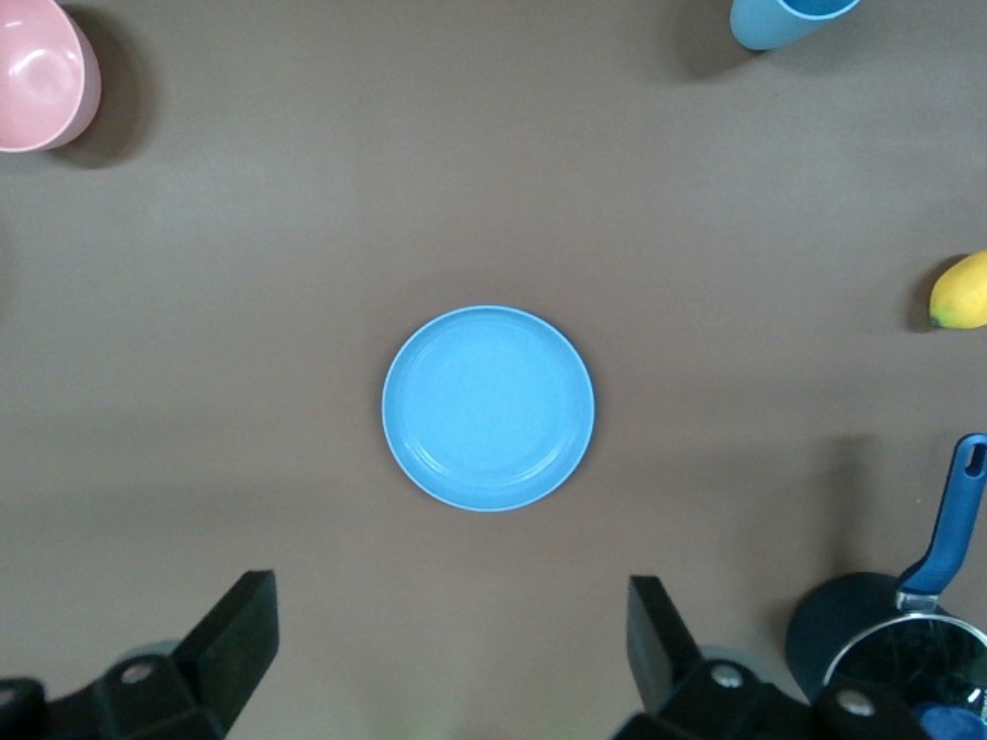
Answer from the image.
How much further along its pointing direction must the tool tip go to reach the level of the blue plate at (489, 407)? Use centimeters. around 41.3 centimeters
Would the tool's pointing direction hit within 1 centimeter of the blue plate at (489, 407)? no
